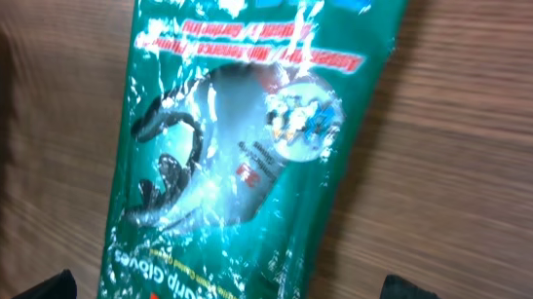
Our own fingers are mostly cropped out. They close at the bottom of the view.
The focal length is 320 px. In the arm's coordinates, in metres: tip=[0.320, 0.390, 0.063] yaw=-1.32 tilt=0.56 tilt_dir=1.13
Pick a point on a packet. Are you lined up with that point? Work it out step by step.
Packet: pixel (253, 71)
Spot straight below the gripper: (281, 241)
Gap right in the picture ≈ -0.014 m
Gap up in the picture ≈ 0.078 m
Picture right, in the arm's axes = (cos(yaw), sin(yaw)) = (cos(-1.32), sin(-1.32)) = (0.248, -0.969)
Picture up, in the arm's axes = (-sin(yaw), cos(yaw)) = (0.969, 0.248)
Move = gap right × picture right + gap up × picture up = -0.014 × (0.248, -0.969) + 0.078 × (0.969, 0.248) = (0.072, 0.033) m
Target = tip + move = (0.320, 0.390) + (0.072, 0.033) = (0.392, 0.423) m
Length of the move = √(0.072² + 0.033²) = 0.079 m
Lined up (within 0.02 m)? 0.079 ≥ 0.02, so no
